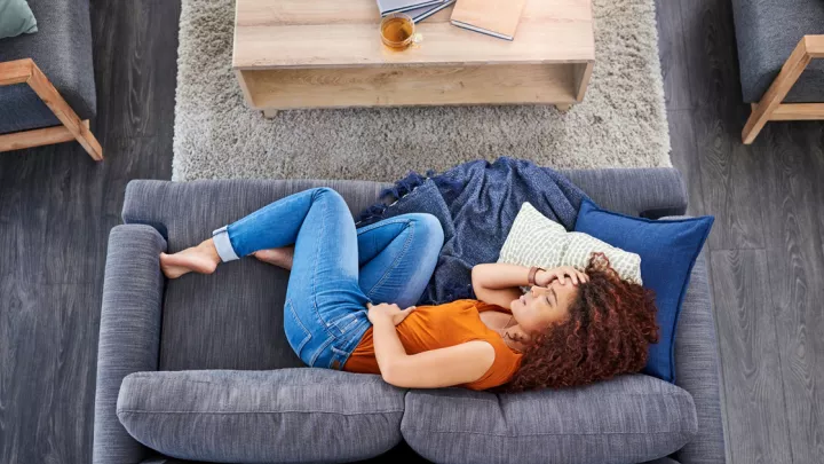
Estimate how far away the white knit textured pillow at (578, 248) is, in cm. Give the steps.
Opposite edges: (506, 236), (641, 258)
Physical span ≈ 36.4 cm
Span in the image = √((641 − 506)² + (258 − 236)²) = 137 px
Focal length ≈ 700 px
Distance = focal length × physical span / span in the image = 700 × 36.4 / 137 = 186.0 cm
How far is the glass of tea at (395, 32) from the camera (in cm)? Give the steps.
Opposite edges: (397, 13), (397, 51)
Physical span ≈ 12.1 cm
Span in the image = 51 − 13 = 38 px
Distance = focal length × physical span / span in the image = 700 × 12.1 / 38 = 222.9 cm
